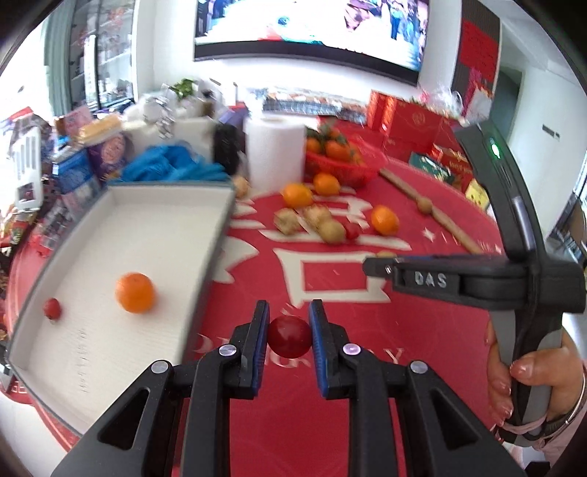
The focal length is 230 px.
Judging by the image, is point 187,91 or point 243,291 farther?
point 187,91

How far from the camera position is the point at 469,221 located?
33.4cm

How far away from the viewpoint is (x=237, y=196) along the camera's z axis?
28.7 centimetres

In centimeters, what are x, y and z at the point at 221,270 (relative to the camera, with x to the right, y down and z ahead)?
(-6.3, 1.9, 20.8)

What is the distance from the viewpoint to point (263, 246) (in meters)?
0.236

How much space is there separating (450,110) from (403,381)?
1819 mm

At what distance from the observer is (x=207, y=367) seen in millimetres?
66

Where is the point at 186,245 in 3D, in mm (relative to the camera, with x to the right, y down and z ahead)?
(-107, -6, 222)

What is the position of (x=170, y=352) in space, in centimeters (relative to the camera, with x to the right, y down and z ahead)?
(-9.0, 7.8, 14.4)

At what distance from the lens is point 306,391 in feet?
0.453

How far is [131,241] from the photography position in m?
0.217

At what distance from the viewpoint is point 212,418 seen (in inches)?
1.76

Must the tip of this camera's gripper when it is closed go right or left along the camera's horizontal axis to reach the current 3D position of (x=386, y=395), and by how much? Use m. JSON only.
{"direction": "right", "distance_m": 0.029}

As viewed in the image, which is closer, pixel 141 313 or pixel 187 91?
pixel 141 313

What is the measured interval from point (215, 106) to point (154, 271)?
0.824ft

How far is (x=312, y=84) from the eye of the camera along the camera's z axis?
145.5 centimetres

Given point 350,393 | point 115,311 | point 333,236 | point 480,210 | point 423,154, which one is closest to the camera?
point 350,393

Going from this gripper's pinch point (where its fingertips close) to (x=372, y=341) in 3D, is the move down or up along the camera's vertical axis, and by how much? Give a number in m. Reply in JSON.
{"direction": "down", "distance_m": 0.041}

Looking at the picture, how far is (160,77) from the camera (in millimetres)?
1301

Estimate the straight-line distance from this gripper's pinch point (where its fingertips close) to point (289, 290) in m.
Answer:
0.069

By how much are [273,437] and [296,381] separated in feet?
0.153

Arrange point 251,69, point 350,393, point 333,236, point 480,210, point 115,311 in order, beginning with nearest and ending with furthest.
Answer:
1. point 350,393
2. point 115,311
3. point 333,236
4. point 480,210
5. point 251,69

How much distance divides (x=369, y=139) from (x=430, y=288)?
1.459 metres

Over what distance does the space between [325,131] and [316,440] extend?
1.259ft

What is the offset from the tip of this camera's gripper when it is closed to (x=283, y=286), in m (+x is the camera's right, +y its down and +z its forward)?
(-0.004, -0.002, 0.072)

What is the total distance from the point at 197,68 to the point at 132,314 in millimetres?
2036

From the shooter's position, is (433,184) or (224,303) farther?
(433,184)
